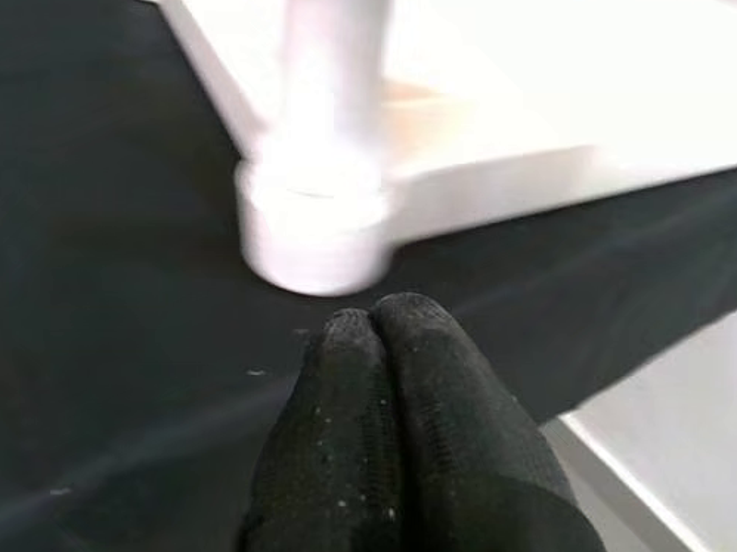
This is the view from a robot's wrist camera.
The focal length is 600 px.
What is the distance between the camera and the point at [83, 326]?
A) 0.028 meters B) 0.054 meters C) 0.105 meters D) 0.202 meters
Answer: D
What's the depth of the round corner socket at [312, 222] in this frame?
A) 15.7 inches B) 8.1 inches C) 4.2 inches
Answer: B
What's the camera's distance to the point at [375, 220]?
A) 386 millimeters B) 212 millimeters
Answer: B
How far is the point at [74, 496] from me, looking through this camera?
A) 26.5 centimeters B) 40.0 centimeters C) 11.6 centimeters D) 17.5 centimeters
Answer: D
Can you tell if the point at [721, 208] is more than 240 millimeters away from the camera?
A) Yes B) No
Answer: A
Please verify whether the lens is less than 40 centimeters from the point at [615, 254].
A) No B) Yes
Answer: B
